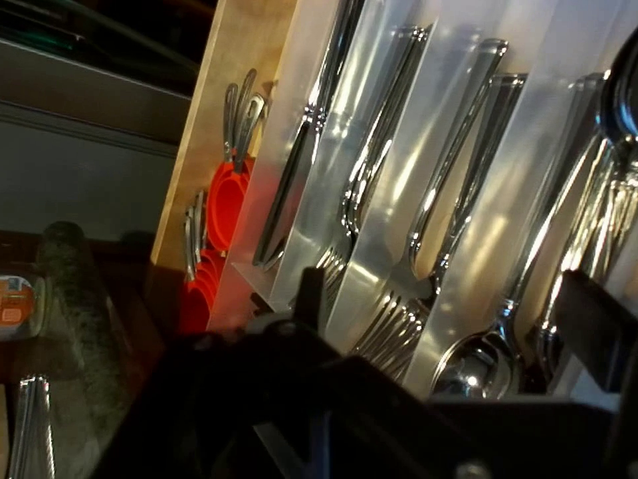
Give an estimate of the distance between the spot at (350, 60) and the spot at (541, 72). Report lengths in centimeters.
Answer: about 15.3 centimeters
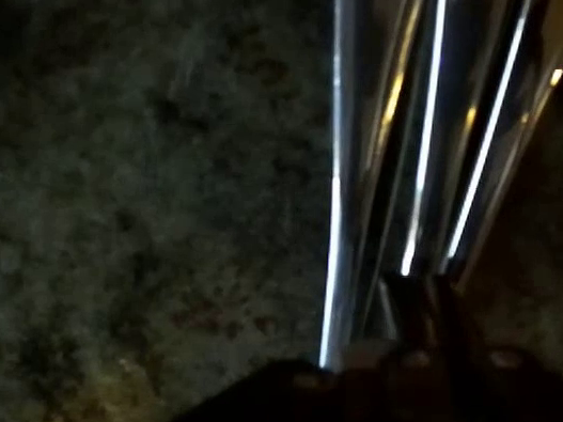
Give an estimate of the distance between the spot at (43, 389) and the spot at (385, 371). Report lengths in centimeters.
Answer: about 10.9 centimeters
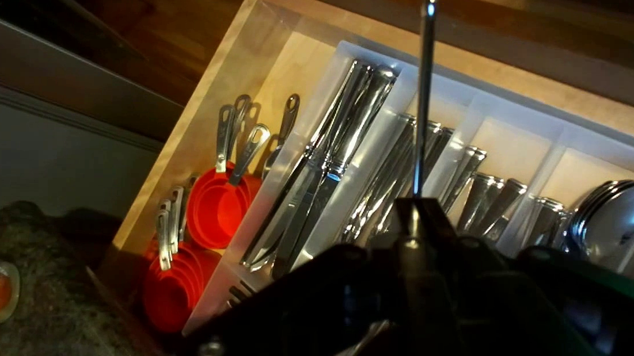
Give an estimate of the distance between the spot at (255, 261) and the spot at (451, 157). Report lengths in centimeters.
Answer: about 22.0 centimeters
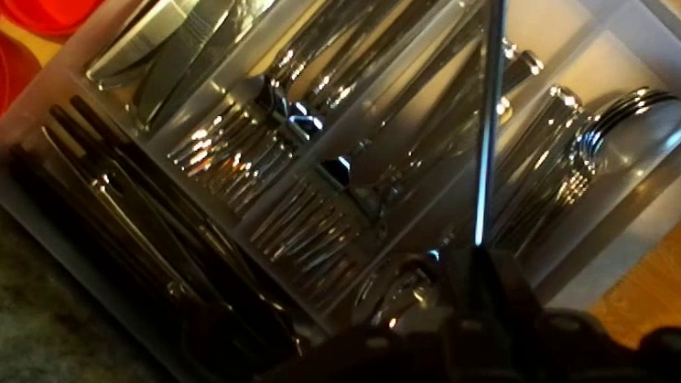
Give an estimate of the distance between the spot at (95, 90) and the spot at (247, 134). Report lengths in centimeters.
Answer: about 9.8 centimeters
